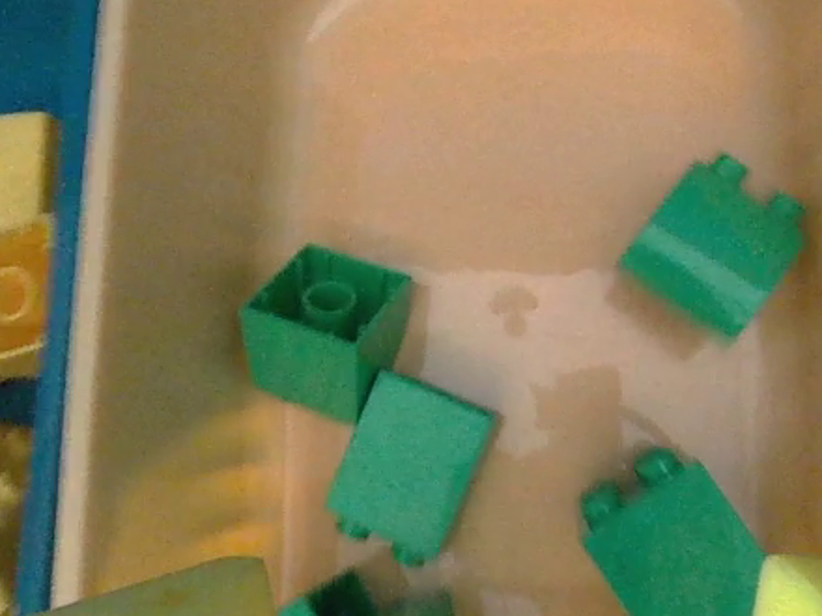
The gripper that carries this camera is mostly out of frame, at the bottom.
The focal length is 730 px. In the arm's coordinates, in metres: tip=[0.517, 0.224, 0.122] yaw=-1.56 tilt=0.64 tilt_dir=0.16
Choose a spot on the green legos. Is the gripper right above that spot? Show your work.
Green legos: pixel (408, 471)
Spot straight below the gripper: (554, 519)
Gap right in the image: about -0.035 m
Gap up in the image: about 0.013 m
Image right, in the arm's axes = (cos(yaw), sin(yaw)) = (cos(-1.56), sin(-1.56)) = (0.011, -1.000)
Image up, in the arm's axes = (-sin(yaw), cos(yaw)) = (1.000, 0.011)
Move = gap right * image right + gap up * image up = -0.035 * (0.011, -1.000) + 0.013 * (1.000, 0.011) = (0.013, 0.035) m
New position = tip + move = (0.517, 0.224) + (0.013, 0.035) = (0.530, 0.259) m
Length of the move = sqrt(0.013^2 + 0.035^2) = 0.037 m
Lined up (within 0.02 m)? 0.037 >= 0.02, so no
